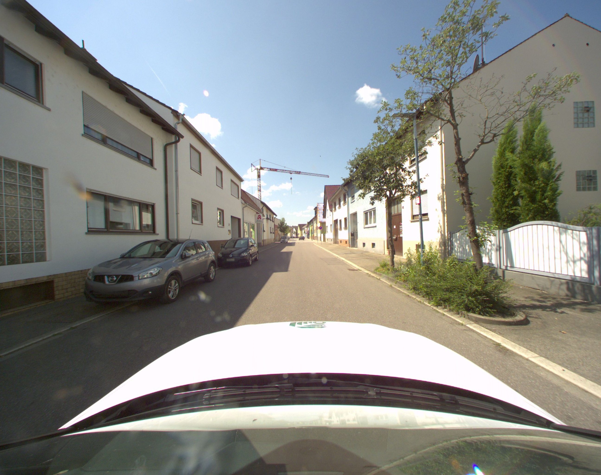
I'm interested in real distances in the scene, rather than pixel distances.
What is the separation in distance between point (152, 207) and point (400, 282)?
1013 cm

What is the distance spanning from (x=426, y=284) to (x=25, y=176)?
959 cm

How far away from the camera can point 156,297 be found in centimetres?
522

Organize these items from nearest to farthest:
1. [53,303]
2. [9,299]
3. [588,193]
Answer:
[9,299] → [53,303] → [588,193]

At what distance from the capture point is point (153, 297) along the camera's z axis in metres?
5.19

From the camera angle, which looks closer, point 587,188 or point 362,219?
point 587,188

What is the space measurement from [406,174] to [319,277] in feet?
14.4

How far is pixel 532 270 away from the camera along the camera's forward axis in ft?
18.1

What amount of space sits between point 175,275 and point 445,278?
21.2 ft

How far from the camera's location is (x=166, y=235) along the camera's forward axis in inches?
405

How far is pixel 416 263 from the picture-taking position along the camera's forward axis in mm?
6374

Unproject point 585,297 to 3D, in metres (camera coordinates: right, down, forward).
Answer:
(5.52, 1.19, 4.42)

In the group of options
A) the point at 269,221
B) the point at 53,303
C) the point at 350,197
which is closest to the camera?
the point at 53,303

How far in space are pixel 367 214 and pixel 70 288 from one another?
57.1 feet

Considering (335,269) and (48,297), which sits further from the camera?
(335,269)

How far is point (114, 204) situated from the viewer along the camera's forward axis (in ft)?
33.5

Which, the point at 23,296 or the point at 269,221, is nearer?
the point at 23,296

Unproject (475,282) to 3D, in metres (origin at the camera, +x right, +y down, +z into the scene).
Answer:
(3.16, 0.85, 4.16)

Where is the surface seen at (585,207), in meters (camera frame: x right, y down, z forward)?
(10.68, -1.07, 8.56)

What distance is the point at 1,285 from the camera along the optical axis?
15.1 feet

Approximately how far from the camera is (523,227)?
5.72 meters

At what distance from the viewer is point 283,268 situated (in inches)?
420

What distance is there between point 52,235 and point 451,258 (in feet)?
31.7
